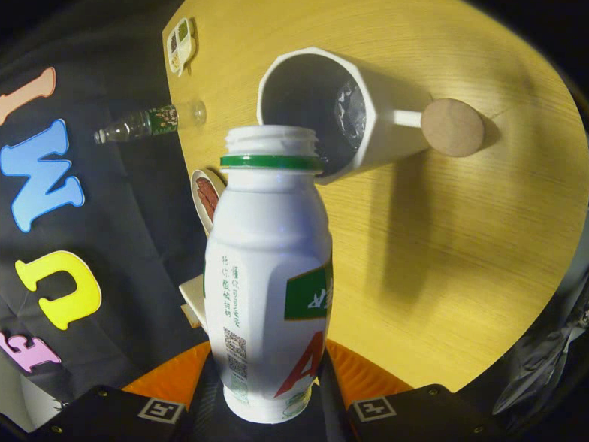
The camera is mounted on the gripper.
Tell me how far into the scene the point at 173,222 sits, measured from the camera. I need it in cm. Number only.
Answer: 72.2
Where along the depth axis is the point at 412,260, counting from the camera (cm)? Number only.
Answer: 24.3
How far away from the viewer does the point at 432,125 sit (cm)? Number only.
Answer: 7.8
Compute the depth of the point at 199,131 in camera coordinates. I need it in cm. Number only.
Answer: 48.4
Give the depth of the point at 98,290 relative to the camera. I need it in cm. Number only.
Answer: 58.3
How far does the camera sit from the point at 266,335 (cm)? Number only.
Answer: 8.4
